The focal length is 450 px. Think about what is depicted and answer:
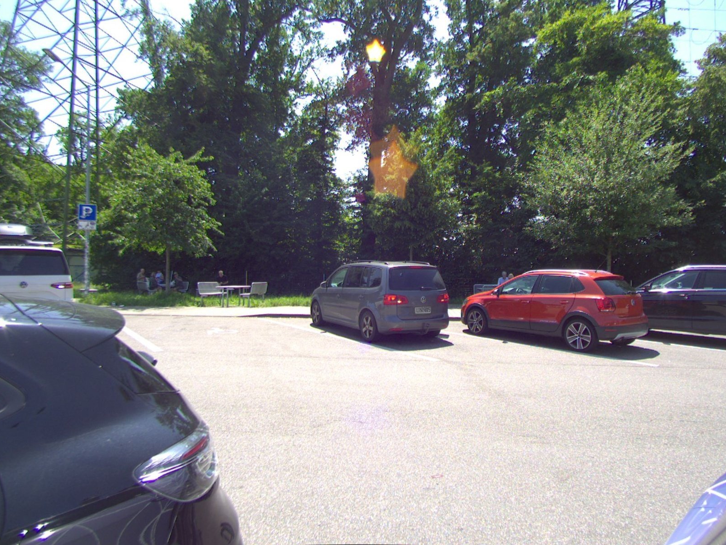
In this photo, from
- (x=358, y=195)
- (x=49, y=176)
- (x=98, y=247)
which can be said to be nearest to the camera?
(x=358, y=195)

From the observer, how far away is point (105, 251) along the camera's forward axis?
99.9 feet

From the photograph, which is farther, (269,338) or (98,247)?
(98,247)

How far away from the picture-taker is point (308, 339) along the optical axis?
359 inches

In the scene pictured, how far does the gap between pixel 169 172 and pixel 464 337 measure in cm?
1332

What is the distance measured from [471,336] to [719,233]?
669 inches

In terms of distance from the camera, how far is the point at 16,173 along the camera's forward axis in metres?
45.9

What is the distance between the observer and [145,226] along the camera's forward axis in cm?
1708

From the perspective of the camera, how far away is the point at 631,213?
55.1 ft

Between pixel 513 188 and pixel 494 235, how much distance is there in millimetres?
6970

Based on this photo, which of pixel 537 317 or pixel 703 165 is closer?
pixel 537 317

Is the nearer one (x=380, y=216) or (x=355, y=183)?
(x=380, y=216)

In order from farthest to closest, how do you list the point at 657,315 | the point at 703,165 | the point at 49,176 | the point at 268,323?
1. the point at 49,176
2. the point at 703,165
3. the point at 268,323
4. the point at 657,315

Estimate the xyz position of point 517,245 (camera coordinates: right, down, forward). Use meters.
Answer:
(8.55, -1.47, 25.00)

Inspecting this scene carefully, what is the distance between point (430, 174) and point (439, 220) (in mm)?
2481

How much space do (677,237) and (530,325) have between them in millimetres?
15145

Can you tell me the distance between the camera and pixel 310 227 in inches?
1089

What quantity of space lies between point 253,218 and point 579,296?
21.8 m

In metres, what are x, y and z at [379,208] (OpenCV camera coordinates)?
(0.67, -2.51, 18.32)

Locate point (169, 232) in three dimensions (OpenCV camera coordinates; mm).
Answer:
(-7611, -1509, 17557)

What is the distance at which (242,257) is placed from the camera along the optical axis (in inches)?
1257

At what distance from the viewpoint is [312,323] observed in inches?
471

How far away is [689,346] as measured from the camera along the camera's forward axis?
8.66 metres
